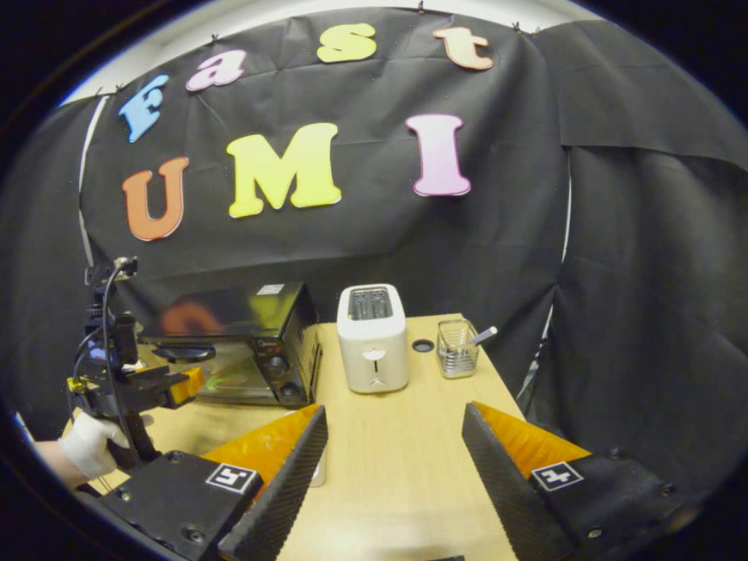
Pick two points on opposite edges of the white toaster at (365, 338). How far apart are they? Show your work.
Physical span ~ 11.6 cm
Edges: (339, 341), (405, 335)
Apparent span = sqrt((405 - 339)**2 + (341 - 335)**2) = 66 px
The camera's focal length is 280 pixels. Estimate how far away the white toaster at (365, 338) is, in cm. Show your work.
Distance = focal length * physical span / apparent span = 280 * 11.6 / 66 = 49.2 cm
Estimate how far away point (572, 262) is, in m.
0.801
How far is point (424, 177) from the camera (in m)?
0.728
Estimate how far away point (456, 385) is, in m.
0.526
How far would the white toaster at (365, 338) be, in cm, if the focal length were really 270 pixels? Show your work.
Distance = focal length * physical span / apparent span = 270 * 11.6 / 66 = 47.5 cm
